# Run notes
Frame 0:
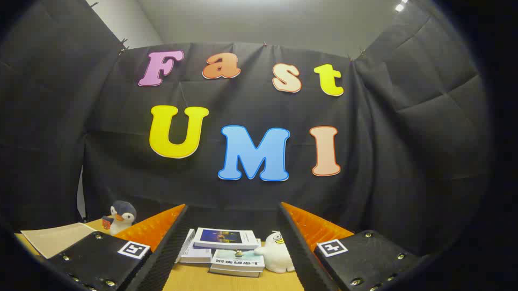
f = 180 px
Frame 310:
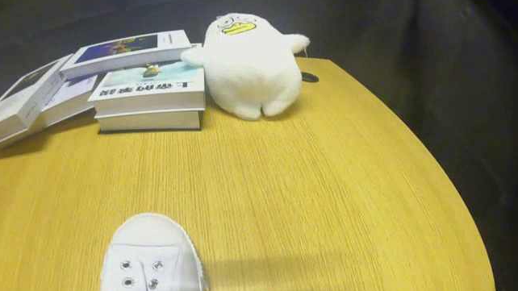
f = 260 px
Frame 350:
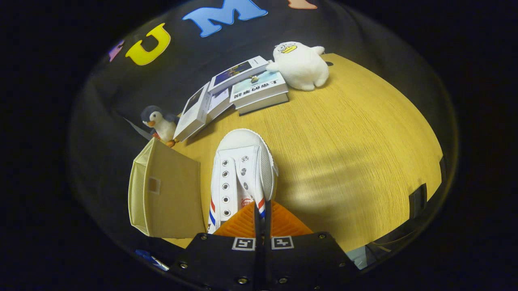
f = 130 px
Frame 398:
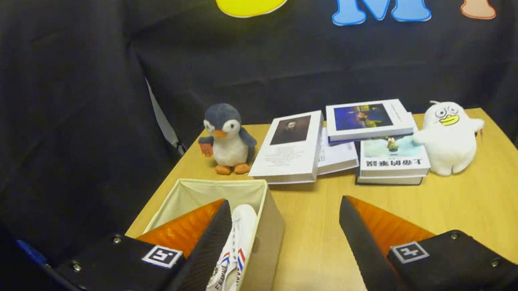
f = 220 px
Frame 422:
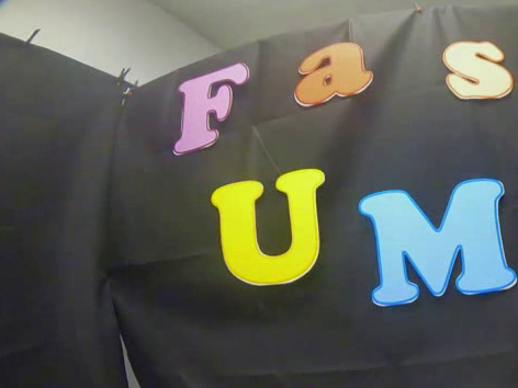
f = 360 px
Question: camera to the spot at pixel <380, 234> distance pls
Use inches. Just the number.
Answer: 33.1

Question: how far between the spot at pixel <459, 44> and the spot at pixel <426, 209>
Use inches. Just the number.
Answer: 24.7

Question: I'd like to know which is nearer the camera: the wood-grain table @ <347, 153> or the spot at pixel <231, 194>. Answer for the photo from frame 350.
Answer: spot at pixel <231, 194>

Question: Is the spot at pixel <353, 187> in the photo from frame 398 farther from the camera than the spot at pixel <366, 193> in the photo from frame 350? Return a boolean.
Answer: true

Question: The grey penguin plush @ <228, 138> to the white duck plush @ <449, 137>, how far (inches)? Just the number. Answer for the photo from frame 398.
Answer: 22.4

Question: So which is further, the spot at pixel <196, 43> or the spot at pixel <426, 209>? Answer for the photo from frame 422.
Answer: spot at pixel <196, 43>

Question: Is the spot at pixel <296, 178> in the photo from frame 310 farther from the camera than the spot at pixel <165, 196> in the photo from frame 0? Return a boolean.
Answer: false

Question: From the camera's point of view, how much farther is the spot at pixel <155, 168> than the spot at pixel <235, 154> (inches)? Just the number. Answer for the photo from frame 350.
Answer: 2.1

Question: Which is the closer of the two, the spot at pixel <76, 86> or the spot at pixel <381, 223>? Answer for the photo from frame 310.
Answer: spot at pixel <381, 223>

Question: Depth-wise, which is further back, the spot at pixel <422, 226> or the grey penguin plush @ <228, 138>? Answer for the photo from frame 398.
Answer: grey penguin plush @ <228, 138>

